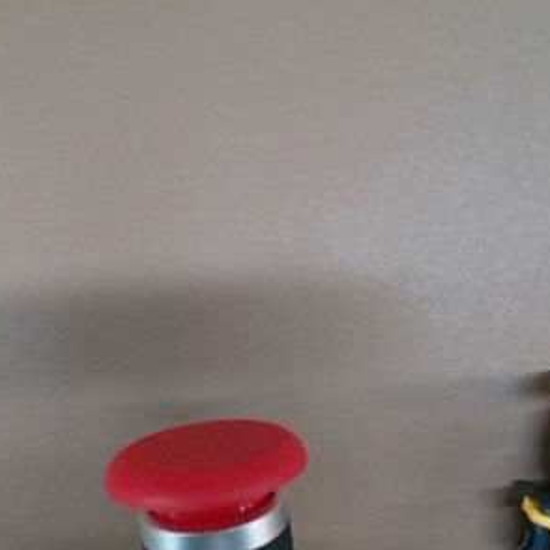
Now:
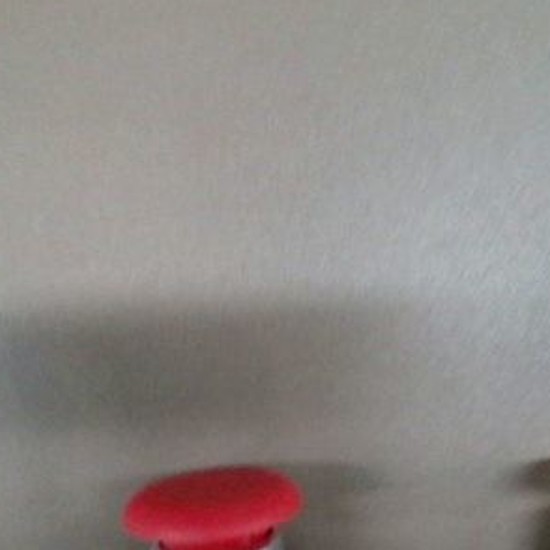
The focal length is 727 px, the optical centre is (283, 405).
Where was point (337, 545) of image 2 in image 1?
[384, 435]
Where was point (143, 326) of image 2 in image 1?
[237, 259]
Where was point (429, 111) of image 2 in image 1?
[467, 95]
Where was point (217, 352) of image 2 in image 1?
[295, 281]
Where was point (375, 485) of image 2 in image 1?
[414, 388]
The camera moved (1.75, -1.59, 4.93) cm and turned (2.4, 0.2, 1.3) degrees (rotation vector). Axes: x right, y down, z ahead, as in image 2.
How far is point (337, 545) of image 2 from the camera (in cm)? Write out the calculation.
Same point in image 1: (384, 435)
Lens distortion: small
Without the rotation = (384, 435) rotated by (-2.4, -0.2, -1.3) degrees = (383, 463)
Parallax in y = 463 − 545 = -82 px
Pixels from centre = 463 − 405 = 58 px
Depth = (focal length × move down − pixels from centre × move ahead) / parallax = (727 × (-1.59) − 58 × 4.93) / (-82) = (-1155.93 − 285.94) / (-82) = -1441.87 / (-82) = 17.6 cm
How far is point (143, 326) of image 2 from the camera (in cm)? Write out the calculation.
Same point in image 1: (237, 259)
Lens distortion: small
Without the rotation = (237, 259) rotated by (-2.4, -0.2, -1.3) degrees = (232, 292)
Parallax in x = 232 − 143 = 89 px
Pixels from centre = 232 − 283 = -51 px
Depth = (focal length × move right − pixels from centre × move ahead) / parallax = (727 × 1.75 − (-51) × 4.93) / 89 = (1272.25 − (-251.43)) / 89 = 1523.68 / 89 = 17.1 cm
